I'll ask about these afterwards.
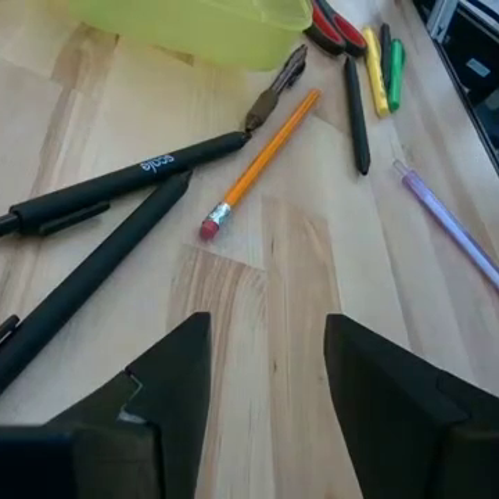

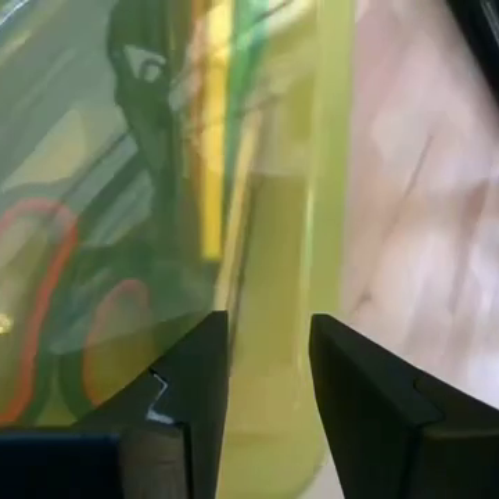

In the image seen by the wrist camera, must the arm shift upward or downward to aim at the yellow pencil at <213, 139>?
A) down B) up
B
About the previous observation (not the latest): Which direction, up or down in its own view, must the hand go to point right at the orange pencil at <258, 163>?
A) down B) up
B
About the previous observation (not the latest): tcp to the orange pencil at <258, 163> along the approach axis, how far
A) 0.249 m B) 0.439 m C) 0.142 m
C
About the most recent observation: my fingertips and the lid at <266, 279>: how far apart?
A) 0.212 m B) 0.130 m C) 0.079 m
C
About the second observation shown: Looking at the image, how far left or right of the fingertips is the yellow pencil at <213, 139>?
Left by 0.016 m
